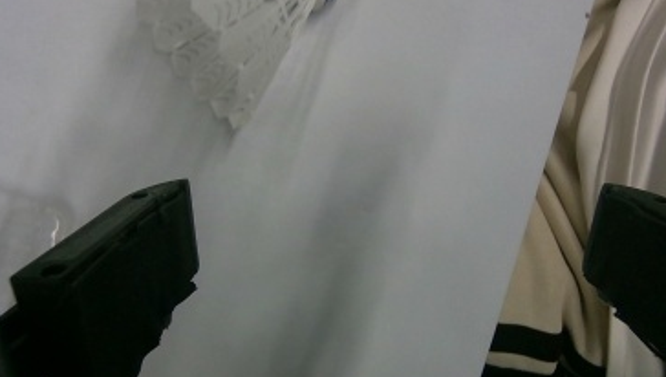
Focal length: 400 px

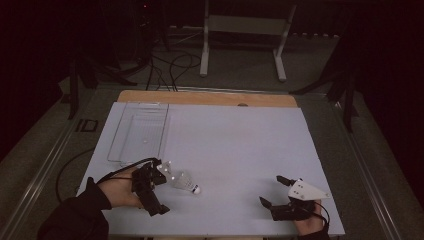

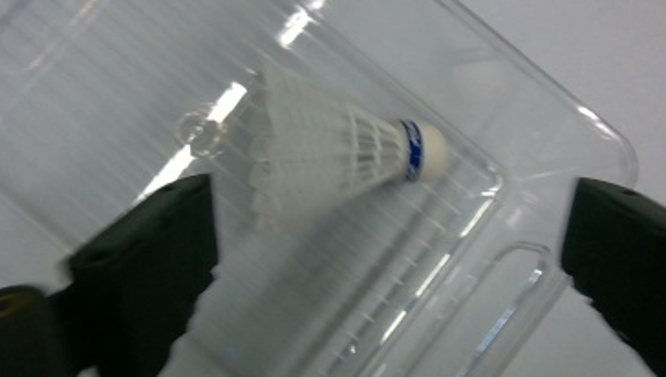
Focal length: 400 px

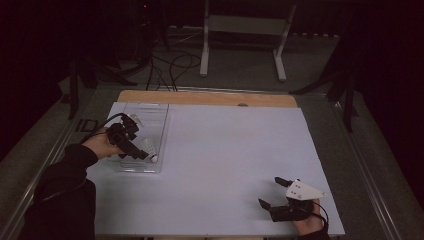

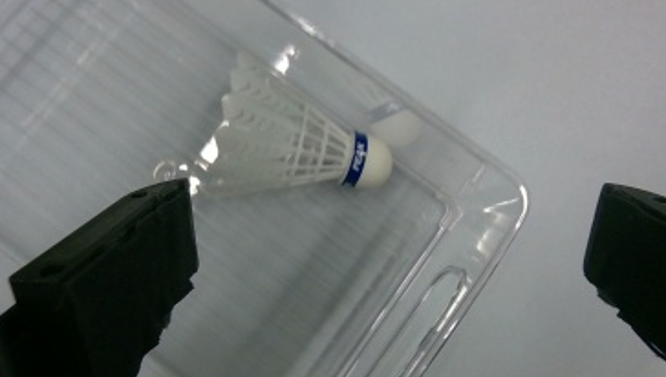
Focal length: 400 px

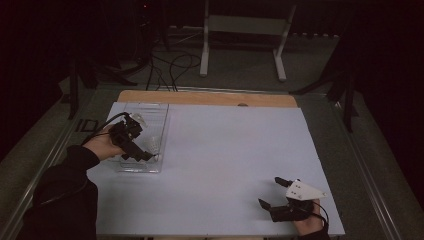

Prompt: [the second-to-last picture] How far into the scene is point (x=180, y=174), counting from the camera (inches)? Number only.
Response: 8.1

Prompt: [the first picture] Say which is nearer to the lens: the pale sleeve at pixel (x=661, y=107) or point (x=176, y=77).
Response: point (x=176, y=77)

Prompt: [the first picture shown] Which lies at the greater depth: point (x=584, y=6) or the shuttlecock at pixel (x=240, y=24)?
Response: point (x=584, y=6)

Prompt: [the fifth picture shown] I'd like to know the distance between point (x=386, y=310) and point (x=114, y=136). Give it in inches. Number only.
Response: 6.4

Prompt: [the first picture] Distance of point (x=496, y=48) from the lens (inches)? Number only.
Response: 7.0

